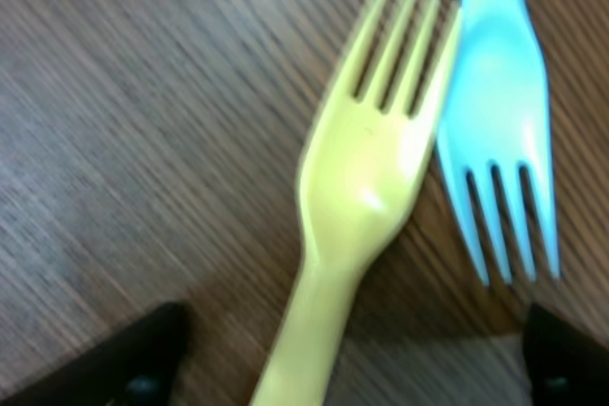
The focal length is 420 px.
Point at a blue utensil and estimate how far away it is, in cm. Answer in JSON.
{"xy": [493, 132], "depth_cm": 9.3}
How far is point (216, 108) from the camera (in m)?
0.095
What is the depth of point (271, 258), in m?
0.098
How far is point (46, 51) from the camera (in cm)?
9.3
